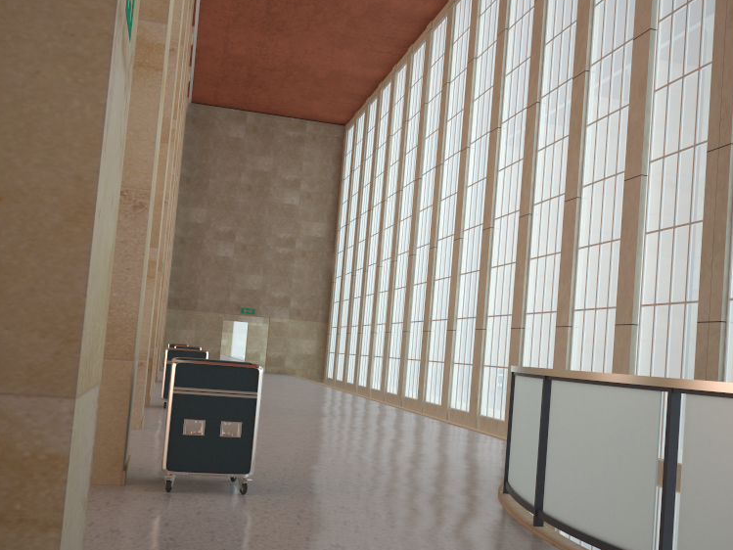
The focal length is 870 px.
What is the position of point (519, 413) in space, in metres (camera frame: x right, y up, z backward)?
(1.94, -1.76, -10.85)

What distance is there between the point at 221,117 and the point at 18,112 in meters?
55.6

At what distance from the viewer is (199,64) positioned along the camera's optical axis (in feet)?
164

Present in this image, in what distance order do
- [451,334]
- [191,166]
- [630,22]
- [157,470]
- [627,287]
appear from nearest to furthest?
[157,470] < [627,287] < [630,22] < [451,334] < [191,166]

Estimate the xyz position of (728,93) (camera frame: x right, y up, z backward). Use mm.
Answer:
(7192, 3607, -16954)

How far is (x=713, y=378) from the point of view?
16.4m

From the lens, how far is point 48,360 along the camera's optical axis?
4.04 metres

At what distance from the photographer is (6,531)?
395 cm

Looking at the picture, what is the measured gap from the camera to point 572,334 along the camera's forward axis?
22.8 metres

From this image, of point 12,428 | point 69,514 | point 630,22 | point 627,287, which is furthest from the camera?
point 630,22

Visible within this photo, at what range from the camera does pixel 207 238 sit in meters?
57.7

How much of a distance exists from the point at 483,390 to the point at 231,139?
34.7m

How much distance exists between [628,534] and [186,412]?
518cm

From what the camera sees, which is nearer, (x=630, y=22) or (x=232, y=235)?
(x=630, y=22)

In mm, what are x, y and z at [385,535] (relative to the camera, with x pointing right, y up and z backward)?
(184, -2572, -8468)

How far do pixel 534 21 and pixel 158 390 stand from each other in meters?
17.3

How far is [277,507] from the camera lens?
31.5 feet

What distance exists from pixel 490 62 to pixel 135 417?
2047 centimetres

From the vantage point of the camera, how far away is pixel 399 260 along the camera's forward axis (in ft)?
138

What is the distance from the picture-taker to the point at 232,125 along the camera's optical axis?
58567 millimetres

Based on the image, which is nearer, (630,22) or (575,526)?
(575,526)

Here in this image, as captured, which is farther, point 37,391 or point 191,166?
point 191,166

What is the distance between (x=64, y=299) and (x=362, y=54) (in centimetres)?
4314
